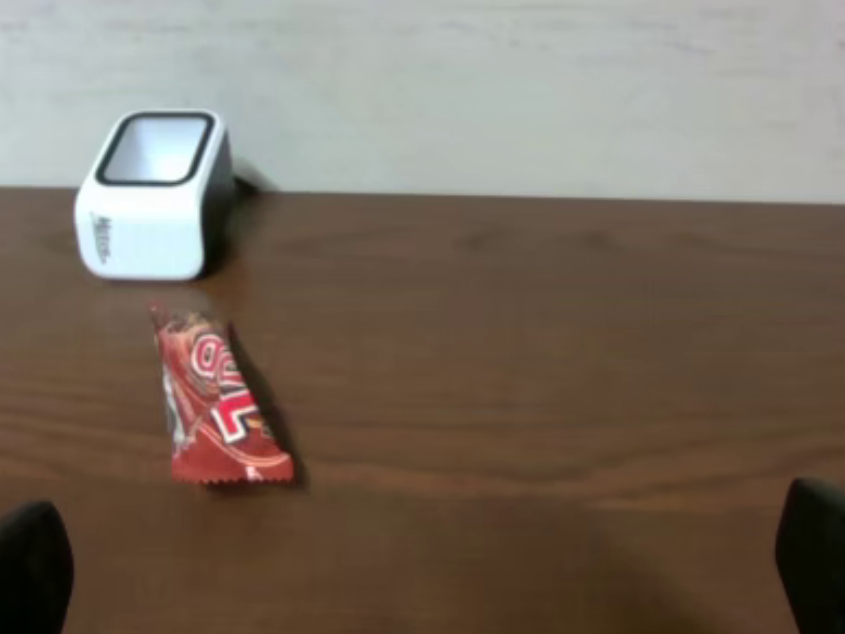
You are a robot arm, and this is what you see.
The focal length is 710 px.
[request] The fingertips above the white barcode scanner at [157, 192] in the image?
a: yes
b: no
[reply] b: no
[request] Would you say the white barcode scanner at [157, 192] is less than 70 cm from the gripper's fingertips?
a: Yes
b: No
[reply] a: Yes
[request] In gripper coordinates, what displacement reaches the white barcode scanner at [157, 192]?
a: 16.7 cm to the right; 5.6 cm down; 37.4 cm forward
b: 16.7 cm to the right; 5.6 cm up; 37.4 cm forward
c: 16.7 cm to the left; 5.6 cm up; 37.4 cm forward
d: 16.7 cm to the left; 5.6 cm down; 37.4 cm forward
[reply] d: 16.7 cm to the left; 5.6 cm down; 37.4 cm forward
